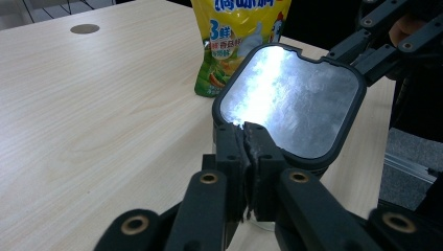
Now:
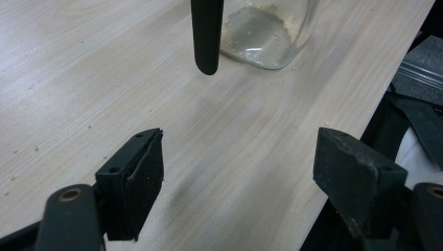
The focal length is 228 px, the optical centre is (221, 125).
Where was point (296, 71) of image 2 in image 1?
hidden
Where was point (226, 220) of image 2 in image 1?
out of view
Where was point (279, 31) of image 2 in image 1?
hidden
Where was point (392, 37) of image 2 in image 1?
[364, 186]
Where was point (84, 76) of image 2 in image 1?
[89, 240]
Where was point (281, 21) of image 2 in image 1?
hidden
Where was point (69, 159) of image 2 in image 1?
out of view
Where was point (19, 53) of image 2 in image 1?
[17, 209]
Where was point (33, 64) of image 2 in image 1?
[33, 223]
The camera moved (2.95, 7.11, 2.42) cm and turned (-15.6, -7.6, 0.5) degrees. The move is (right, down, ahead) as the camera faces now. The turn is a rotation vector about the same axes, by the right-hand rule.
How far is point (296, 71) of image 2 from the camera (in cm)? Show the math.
Same point in image 1: hidden, so can't triangulate
Depth ≈ 16.5 cm
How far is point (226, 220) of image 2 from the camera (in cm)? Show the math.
Same point in image 1: out of view, so can't triangulate
Depth ≈ 11.4 cm
